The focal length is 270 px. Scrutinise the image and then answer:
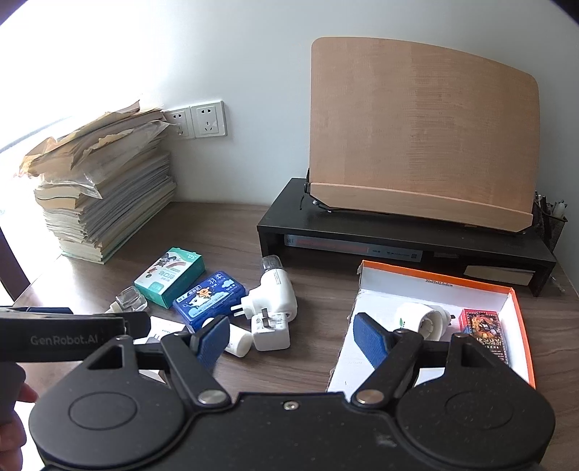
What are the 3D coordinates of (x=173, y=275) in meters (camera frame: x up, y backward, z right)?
(-0.033, -0.379, -0.177)

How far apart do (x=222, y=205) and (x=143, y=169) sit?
21.4 cm

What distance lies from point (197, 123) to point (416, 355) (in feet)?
2.051

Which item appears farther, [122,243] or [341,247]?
[122,243]

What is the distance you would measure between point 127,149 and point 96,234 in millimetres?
179

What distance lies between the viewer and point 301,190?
47.9cm

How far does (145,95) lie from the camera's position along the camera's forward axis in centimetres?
52.6

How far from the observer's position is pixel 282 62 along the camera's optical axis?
0.427 meters

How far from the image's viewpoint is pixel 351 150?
375 mm

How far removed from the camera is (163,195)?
24.55 inches

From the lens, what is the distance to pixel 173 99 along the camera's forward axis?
0.522 m

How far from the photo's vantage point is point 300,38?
38.9cm

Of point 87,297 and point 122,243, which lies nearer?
point 87,297

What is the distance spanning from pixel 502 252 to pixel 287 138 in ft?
1.461

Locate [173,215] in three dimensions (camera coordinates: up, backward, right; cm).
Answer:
(9.3, -61.0, -28.6)

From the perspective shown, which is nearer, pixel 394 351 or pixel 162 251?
pixel 394 351

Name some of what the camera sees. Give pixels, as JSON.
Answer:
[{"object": "orange-rimmed box", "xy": [521, 326]}]

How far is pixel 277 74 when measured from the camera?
1.457 feet
